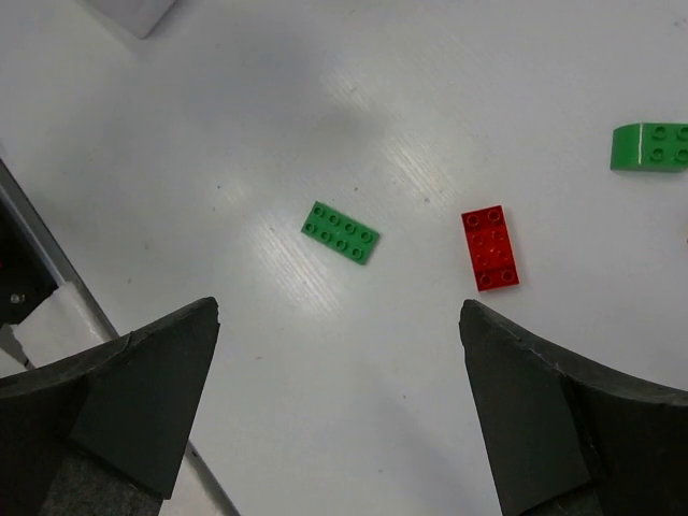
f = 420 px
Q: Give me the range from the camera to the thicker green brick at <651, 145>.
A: ~12.1 in
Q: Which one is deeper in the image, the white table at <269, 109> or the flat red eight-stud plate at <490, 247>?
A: the white table
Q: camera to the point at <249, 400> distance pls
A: ~15.5 in
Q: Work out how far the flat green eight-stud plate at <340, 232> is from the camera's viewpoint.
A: ~14.6 in
